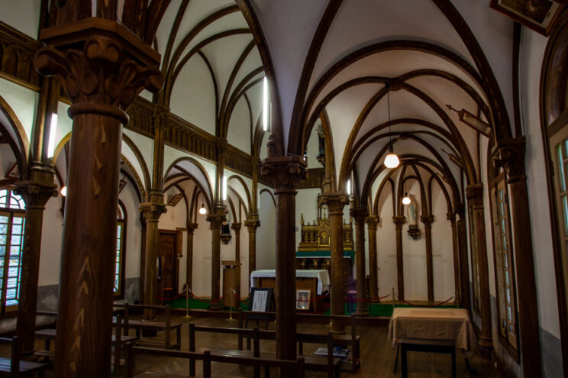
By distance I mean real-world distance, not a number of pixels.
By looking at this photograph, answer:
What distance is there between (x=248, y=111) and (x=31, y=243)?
10011mm

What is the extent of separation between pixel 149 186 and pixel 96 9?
8.11 meters

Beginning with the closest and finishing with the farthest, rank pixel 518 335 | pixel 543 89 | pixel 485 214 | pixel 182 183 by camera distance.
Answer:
pixel 543 89 < pixel 518 335 < pixel 485 214 < pixel 182 183

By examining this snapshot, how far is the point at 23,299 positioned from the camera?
724 cm

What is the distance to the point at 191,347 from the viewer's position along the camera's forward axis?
18.5ft

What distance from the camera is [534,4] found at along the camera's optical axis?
3470 mm

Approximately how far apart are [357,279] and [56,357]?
1081 centimetres

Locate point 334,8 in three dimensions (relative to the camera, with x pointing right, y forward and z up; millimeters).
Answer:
(735, 5688, 2596)

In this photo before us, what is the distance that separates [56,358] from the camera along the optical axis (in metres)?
2.54

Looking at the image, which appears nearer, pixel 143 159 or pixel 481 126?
pixel 481 126

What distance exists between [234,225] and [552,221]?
1569 centimetres

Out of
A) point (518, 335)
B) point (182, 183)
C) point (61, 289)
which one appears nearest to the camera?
point (61, 289)

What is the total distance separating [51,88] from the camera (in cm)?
780

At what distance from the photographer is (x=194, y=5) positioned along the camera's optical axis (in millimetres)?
9645

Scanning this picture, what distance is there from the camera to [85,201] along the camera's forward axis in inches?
104

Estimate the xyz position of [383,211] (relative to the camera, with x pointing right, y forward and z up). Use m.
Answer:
(4.75, 18.65, -1.05)

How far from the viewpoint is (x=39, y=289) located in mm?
12105

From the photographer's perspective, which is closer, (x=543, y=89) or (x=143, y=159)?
(x=543, y=89)

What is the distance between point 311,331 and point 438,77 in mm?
7197

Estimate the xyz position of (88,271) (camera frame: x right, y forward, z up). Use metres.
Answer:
(-1.23, 2.58, -0.52)

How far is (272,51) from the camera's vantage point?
6189mm

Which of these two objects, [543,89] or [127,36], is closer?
[127,36]

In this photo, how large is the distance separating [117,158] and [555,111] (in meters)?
3.99
